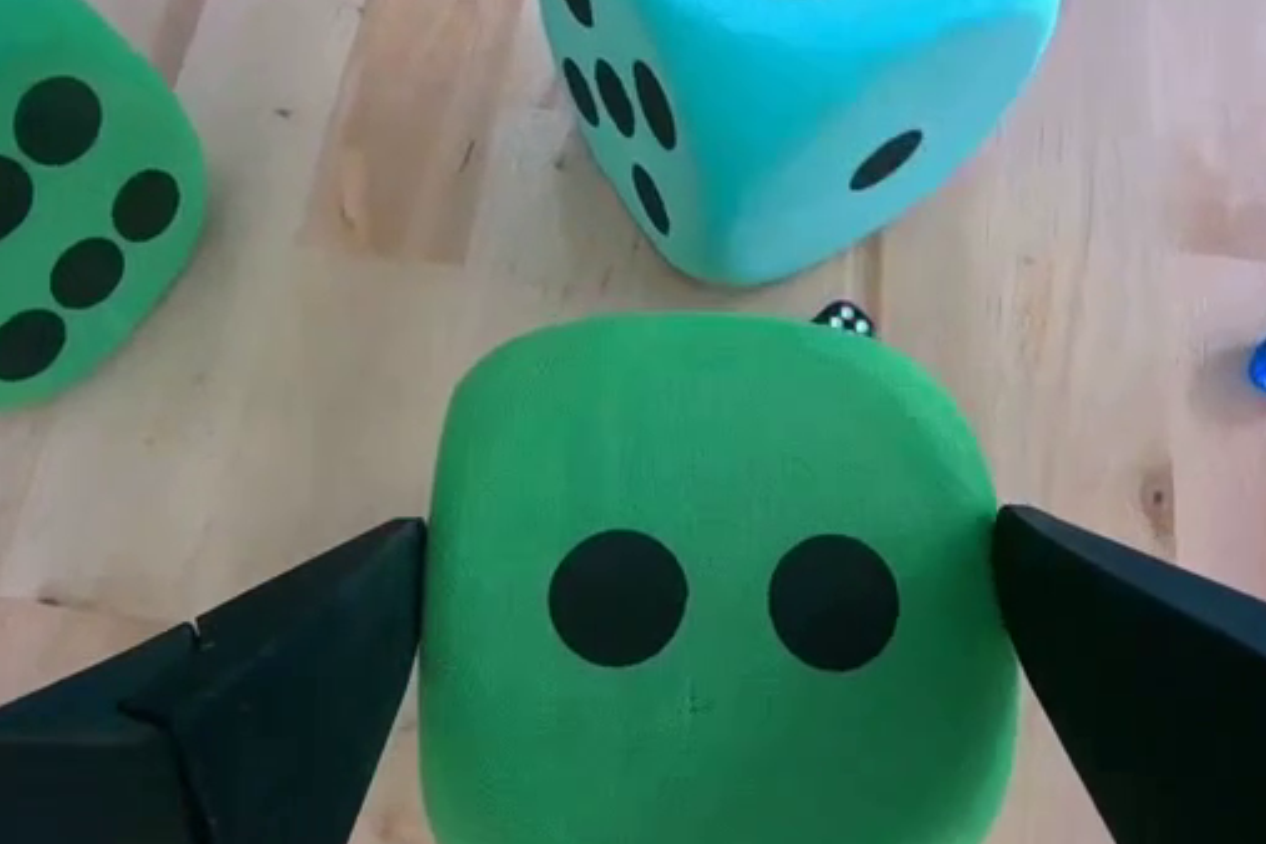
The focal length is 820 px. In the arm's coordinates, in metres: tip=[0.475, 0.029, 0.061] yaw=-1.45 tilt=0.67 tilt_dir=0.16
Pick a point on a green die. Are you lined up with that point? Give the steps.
Green die: pixel (720, 590)
Where the gripper would land if lowered vertically: (733, 563)
Gap right in the picture ≈ -0.003 m
Gap up in the picture ≈ -0.005 m
Picture right, in the arm's axes = (cos(yaw), sin(yaw)) = (cos(-1.45), sin(-1.45)) = (0.121, -0.993)
Picture up, in the arm's axes = (-sin(yaw), cos(yaw)) = (0.993, 0.121)
Move = gap right · picture right + gap up · picture up = -0.003 · (0.121, -0.993) + (-0.005) · (0.993, 0.121) = (-0.005, 0.002) m
Goal = tip + move = (0.475, 0.029) + (-0.005, 0.002) = (0.470, 0.031) m
Length of the move = √((-0.005)² + 0.002²) = 0.005 m
Lined up (within 0.02 m)? 0.005 < 0.02, so yes
